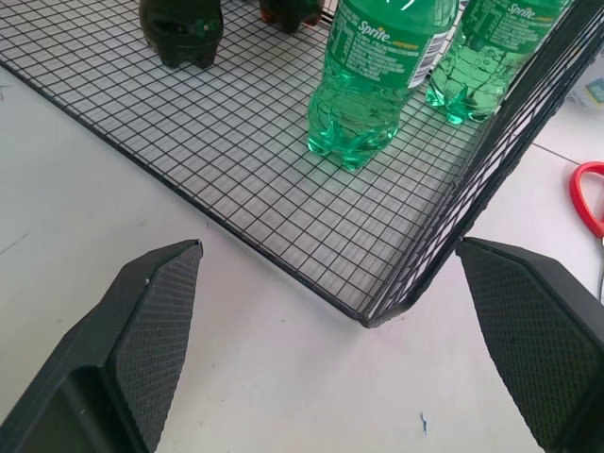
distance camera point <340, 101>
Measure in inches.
I'd say 9.0 in.
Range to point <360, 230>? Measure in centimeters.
24.0 cm.
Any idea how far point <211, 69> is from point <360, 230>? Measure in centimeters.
18.4 cm
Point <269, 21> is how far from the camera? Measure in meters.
Point <269, 21> sits about 0.359 m away.
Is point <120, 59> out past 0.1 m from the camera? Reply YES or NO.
YES.
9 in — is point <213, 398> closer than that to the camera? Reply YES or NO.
YES.
